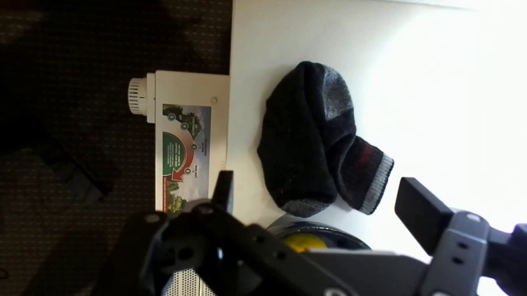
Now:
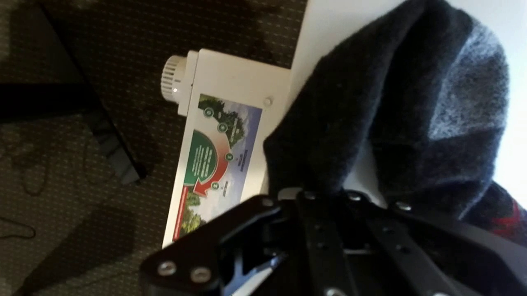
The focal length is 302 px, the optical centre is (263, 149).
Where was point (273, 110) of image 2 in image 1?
[219, 106]
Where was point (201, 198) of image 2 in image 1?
[179, 183]
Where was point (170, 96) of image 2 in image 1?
[137, 110]
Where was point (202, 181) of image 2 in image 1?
[177, 169]
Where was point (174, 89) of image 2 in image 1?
[140, 104]
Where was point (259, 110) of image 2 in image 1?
[209, 108]
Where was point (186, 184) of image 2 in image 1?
[165, 175]
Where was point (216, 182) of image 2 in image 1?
[188, 168]
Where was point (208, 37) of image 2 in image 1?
[141, 53]
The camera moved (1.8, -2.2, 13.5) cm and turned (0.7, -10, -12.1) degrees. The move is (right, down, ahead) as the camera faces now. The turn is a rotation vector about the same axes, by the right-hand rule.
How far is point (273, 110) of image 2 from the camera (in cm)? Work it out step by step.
Same point in image 1: (219, 106)
Lens distortion: small
Without the rotation = (219, 106) rotated by (-0.7, 10, 12.1) degrees = (281, 107)
Disparity in x = 281 - 273 = 8 px, too small to triangulate
Estimated depth ≈ 35.6 cm
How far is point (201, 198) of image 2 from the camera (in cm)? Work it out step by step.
Same point in image 1: (179, 183)
Lens distortion: small
Without the rotation = (179, 183) rotated by (-0.7, 10, 12.1) degrees = (228, 173)
Disparity in x = 228 - 201 = 27 px
Pixels from centre = 228 - 263 = -35 px
Depth = (focal length · move right - pixels from centre · move ahead) / disparity = (302 · 1.8 - (-35) · 13.5) / 27 = (543.6 - (-472.5)) / 27 = 1016.1 / 27 = 37.6 cm
